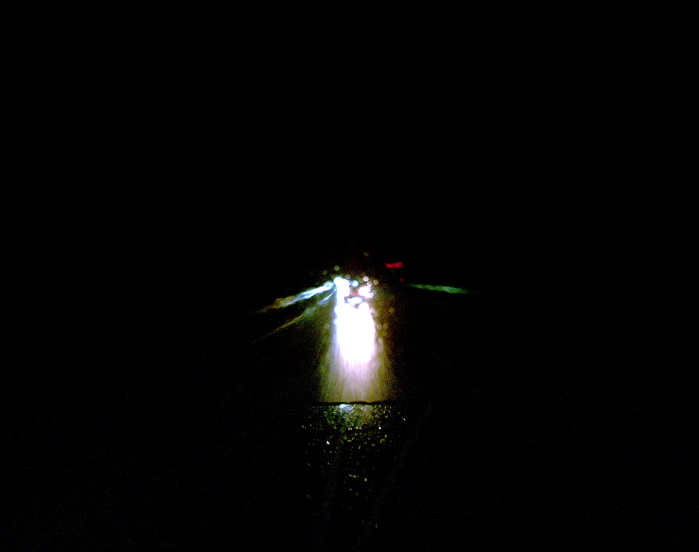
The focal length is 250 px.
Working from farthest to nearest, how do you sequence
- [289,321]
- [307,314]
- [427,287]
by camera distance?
[427,287]
[307,314]
[289,321]

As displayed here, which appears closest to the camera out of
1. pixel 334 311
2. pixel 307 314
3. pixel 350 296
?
pixel 307 314

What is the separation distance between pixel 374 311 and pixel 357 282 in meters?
5.89

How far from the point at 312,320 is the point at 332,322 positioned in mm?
1063

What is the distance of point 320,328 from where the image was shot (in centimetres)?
848

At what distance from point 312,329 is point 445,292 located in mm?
11847

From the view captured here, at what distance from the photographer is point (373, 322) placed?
363 inches

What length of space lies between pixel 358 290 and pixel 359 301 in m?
0.82

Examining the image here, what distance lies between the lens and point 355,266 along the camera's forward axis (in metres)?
17.7

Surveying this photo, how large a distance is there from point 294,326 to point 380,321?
3171mm

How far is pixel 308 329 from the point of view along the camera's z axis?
8.21 m

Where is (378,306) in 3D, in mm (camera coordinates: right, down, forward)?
(1537, 1572, 13851)

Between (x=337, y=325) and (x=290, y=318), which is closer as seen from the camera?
(x=337, y=325)

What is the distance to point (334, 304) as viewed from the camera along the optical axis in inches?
614

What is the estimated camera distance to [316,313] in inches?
473

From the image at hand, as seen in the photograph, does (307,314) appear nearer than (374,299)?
Yes

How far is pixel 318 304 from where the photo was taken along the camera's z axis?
1527 centimetres

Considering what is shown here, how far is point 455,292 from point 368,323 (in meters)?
9.15

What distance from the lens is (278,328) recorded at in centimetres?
836

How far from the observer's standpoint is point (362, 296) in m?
17.7

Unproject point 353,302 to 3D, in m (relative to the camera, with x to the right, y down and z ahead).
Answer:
(0.20, 1.60, 16.75)

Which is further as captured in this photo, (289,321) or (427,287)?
(427,287)

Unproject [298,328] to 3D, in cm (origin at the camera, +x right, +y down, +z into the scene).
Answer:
(-179, 173, 843)
